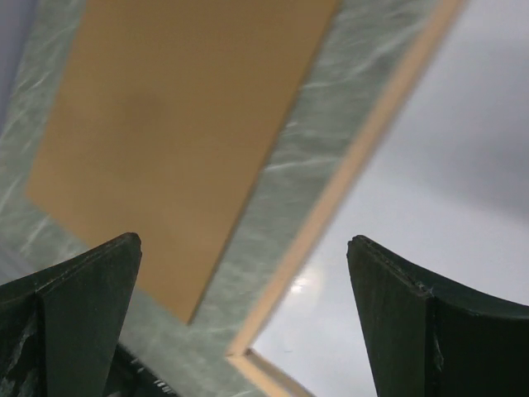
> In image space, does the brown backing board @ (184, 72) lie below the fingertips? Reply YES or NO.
NO.
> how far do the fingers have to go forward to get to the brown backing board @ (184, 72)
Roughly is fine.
Around 11 inches forward.
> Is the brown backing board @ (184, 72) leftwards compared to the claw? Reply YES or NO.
YES
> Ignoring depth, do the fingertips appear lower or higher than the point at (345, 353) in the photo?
The fingertips are higher in the photo.
